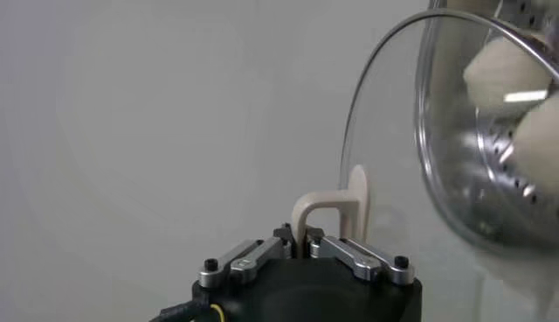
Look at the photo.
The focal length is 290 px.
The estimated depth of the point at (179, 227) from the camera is 60 cm.
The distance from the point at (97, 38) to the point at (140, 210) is 35 cm.
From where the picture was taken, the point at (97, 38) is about 56 cm away.
